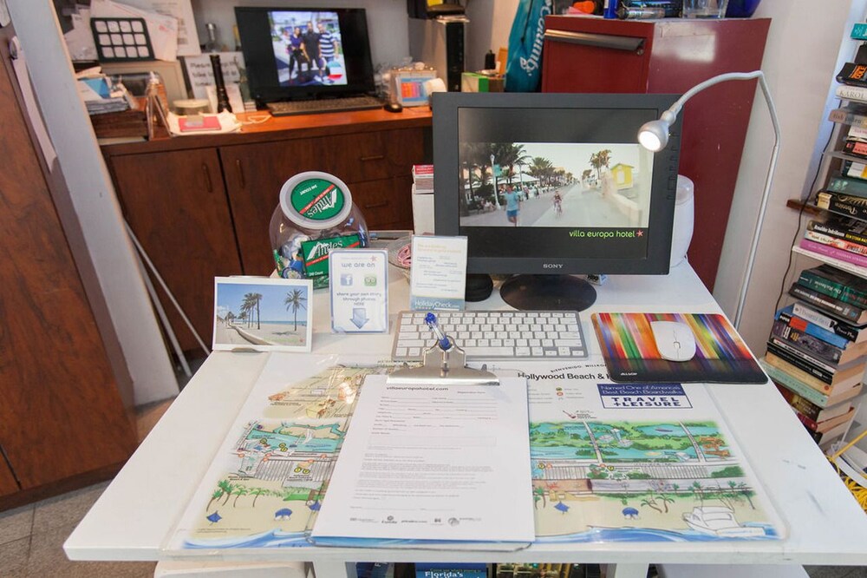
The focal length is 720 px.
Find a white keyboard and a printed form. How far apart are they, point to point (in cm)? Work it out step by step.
White keyboard: at (494, 333), depth: about 108.0 cm
Printed form: at (433, 465), depth: about 84.0 cm
Difference across the image: about 16.6 cm
Depth difference = 108.0 - 84.0 = 24.0 cm
Total distance = sqrt(difference across the image^2 + depth difference^2) = sqrt(16.6^2 + 24.0^2) = 29.2 cm
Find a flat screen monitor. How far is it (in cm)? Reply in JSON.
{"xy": [554, 188], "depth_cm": 111.2}
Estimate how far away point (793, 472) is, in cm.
83.6
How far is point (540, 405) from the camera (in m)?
0.94
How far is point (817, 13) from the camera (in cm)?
141.6
